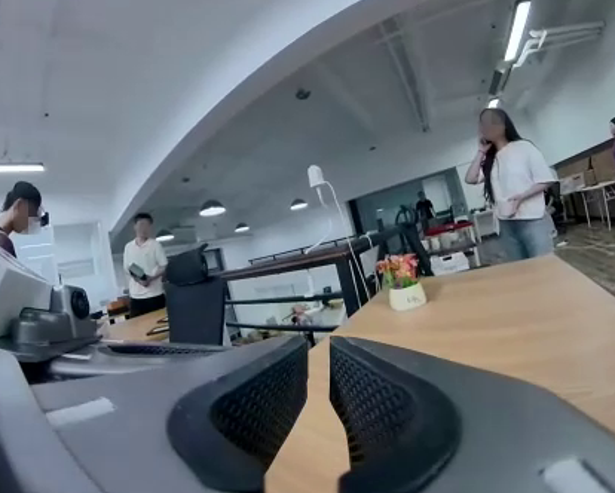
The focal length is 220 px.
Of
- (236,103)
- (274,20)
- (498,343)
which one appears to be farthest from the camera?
(236,103)

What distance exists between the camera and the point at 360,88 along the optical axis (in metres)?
3.126

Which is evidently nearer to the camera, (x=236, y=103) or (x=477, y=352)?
(x=477, y=352)

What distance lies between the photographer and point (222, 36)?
4.366ft

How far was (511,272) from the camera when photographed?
2.192 ft

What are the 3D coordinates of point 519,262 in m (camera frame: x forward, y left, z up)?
(0.728, -0.887, -0.087)

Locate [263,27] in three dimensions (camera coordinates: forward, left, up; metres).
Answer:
(1.059, 0.307, 1.409)

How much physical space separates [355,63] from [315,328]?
133.76 inches

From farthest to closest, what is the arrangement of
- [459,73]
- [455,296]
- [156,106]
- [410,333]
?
1. [459,73]
2. [156,106]
3. [455,296]
4. [410,333]

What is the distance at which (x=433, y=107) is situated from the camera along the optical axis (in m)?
4.022

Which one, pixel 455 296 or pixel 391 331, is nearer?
pixel 391 331

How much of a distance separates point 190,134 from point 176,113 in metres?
0.451

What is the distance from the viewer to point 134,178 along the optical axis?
7.890 ft

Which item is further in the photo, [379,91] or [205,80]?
[379,91]

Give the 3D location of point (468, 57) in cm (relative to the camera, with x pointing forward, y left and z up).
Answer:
(243.4, -267.4, 310.0)

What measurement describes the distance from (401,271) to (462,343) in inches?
12.38

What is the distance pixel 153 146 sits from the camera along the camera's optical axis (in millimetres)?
2020

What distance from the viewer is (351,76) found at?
110.97 inches

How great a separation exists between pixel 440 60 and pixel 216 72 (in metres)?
3.531

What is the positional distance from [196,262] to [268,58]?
1181 millimetres

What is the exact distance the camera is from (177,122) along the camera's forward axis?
1.683m

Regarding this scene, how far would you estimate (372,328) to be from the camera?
0.661 m

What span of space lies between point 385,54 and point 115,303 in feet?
15.348
